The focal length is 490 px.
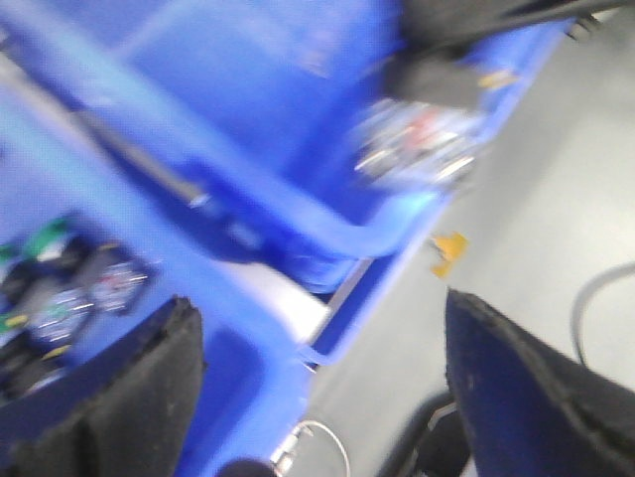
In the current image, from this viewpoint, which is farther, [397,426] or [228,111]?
[397,426]

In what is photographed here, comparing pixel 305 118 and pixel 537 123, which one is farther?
pixel 537 123

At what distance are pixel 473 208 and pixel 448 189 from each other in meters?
1.19

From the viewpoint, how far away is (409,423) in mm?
1083

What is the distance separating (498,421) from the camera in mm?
93

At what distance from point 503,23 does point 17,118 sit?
8.32 inches

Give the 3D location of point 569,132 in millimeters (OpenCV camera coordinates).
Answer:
(696, -232, 1362)

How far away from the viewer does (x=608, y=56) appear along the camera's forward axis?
4.778 feet

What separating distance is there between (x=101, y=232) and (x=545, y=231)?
3.840 feet

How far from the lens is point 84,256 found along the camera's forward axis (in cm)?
34.0

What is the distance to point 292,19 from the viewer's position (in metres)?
0.45

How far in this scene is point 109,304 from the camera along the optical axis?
0.33 metres

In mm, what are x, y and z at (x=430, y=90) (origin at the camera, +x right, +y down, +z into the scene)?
(31, -35, 136)

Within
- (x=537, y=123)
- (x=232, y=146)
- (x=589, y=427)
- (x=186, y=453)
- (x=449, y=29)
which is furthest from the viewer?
(x=537, y=123)

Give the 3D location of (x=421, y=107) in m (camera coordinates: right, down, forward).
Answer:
(0.029, -0.031, 0.138)

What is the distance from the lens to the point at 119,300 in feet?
1.10

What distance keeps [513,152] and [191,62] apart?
3.659ft

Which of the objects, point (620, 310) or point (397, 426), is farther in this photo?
point (620, 310)

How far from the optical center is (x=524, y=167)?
132.0 centimetres

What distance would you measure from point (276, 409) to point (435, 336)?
1.01m

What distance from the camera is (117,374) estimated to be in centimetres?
7.6

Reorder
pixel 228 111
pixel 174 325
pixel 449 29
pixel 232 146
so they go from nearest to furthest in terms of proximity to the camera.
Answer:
pixel 174 325 < pixel 449 29 < pixel 232 146 < pixel 228 111

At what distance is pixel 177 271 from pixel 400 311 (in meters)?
1.01
